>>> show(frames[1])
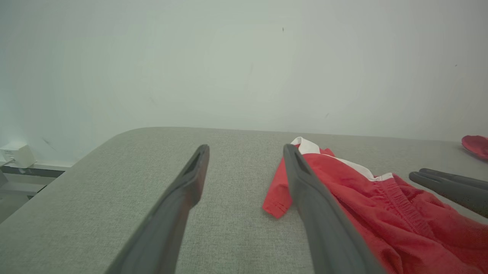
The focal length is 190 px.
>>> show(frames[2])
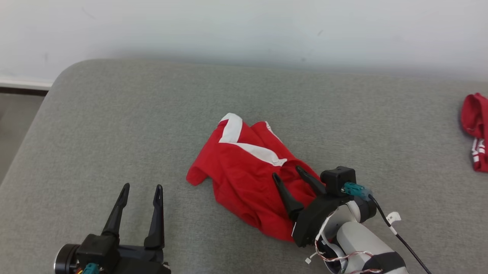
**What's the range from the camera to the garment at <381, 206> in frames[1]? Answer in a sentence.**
Looking through the camera, the garment at <381, 206> in frames[1] is about 21 cm away.

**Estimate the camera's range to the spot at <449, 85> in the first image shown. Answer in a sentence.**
The z-distance from the camera to the spot at <449, 85> in the first image shown is 57 cm.

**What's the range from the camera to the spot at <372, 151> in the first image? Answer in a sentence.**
Looking through the camera, the spot at <372, 151> in the first image is about 39 cm away.

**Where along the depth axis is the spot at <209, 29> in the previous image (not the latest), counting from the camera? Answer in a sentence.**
The camera sees the spot at <209, 29> in the previous image (not the latest) at a depth of 51 cm.

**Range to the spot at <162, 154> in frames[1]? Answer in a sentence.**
The distance between the lens and the spot at <162, 154> in frames[1] is 35 cm.

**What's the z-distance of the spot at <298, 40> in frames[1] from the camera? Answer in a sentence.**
The distance from the camera to the spot at <298, 40> in frames[1] comes out to 52 cm.

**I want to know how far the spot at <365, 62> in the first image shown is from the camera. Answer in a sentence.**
The scene depth at the spot at <365, 62> in the first image shown is 54 cm.

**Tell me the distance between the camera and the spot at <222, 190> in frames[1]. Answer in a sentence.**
From the lens, the spot at <222, 190> in frames[1] is about 27 cm away.

